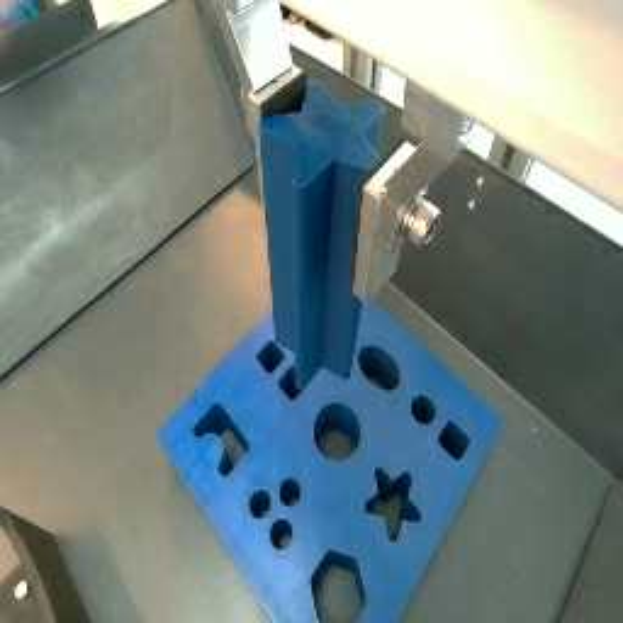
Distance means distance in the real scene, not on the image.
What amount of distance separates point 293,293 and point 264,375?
24.3 centimetres

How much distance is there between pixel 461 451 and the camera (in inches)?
13.86

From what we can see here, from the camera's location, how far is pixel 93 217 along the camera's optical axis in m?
0.48

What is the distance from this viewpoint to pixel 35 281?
1.494ft

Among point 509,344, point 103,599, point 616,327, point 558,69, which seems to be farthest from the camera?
point 509,344

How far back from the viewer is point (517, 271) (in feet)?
1.15

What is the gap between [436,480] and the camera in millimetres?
323

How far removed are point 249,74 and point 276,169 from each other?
0.02 meters

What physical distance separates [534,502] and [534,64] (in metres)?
0.38

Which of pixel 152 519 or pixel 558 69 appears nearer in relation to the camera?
pixel 558 69

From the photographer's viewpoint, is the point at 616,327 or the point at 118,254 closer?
the point at 616,327

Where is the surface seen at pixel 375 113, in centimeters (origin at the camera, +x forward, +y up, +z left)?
(12.7, 5.0, -2.4)

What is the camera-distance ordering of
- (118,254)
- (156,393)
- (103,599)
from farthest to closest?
(118,254) > (156,393) > (103,599)

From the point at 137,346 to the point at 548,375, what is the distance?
0.45 m

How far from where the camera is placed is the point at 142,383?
436mm

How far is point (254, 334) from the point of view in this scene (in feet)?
1.30

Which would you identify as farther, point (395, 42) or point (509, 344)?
point (509, 344)

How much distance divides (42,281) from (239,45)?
455 mm

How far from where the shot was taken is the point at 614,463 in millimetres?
359

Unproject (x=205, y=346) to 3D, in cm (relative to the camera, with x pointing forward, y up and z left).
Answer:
(45.4, -3.2, 11.8)

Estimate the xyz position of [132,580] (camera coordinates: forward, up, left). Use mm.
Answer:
(345, -185, 158)

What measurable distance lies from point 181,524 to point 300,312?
0.966 ft

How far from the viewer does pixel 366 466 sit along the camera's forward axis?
33.1 centimetres
